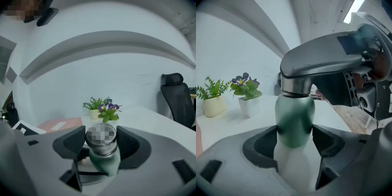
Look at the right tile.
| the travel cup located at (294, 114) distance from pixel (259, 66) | 64.2 centimetres |
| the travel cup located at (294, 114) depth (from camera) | 6.4 centimetres |
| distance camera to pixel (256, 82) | 17.9 centimetres |
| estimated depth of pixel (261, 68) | 51.0 centimetres |
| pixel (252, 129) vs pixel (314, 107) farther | pixel (252, 129) |
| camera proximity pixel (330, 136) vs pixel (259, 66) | pixel (330, 136) |
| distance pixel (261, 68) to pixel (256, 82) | 46.8 centimetres |
